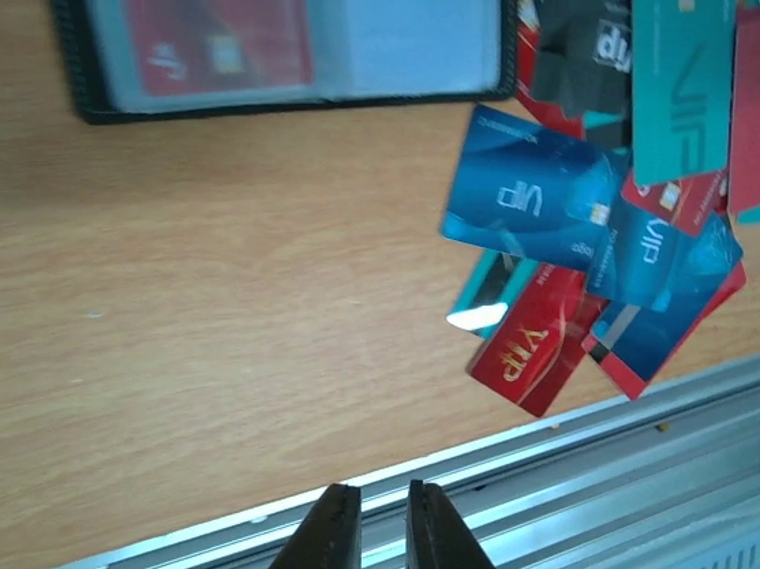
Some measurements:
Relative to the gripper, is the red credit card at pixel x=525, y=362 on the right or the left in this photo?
right
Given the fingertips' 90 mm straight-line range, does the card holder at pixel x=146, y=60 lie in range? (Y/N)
N
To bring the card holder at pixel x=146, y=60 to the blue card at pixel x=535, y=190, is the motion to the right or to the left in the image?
right
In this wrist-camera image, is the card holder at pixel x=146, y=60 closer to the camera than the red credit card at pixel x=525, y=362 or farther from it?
closer
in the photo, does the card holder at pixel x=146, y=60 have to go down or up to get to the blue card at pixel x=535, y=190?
down
